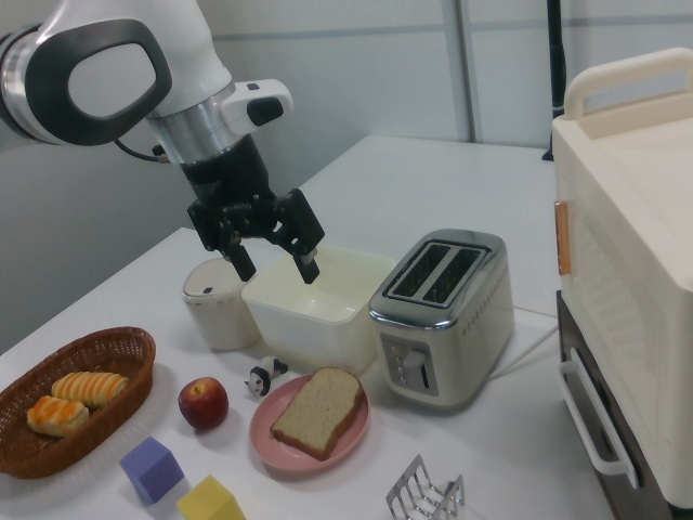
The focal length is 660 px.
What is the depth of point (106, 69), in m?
0.51
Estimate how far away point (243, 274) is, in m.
0.74
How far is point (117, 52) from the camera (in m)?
0.51
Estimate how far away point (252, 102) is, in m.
0.60
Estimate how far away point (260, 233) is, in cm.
66.3
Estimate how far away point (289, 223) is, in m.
0.64
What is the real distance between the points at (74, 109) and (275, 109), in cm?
17.9
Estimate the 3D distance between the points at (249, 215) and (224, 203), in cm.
3.5
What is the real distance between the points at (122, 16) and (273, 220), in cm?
23.5
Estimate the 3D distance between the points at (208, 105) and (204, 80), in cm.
2.1
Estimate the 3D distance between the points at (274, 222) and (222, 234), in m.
0.06
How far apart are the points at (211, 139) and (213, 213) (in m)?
0.12
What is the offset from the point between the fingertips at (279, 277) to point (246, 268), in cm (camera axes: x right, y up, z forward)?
-4.0, 1.0, 1.8
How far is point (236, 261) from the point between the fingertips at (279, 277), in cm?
5.2
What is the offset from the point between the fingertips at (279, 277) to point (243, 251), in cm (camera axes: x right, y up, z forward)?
-4.3, 2.9, 1.4
